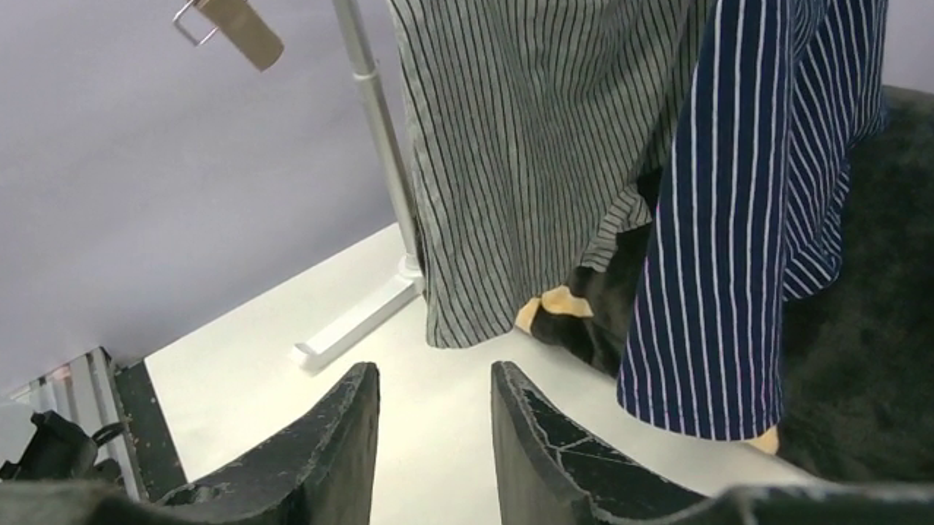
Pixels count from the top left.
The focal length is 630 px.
Q: How deep is the navy briefs at (759, 198) relative to the fingertips, in the gripper's pointing direction (m)? Tell me briefly.
A: 0.089 m in the pointing direction.
Q: How deep is the grey-white briefs at (525, 141) relative to the fingertips, in the gripper's pointing direction (m)? Tell me briefly.
A: 0.216 m in the pointing direction.
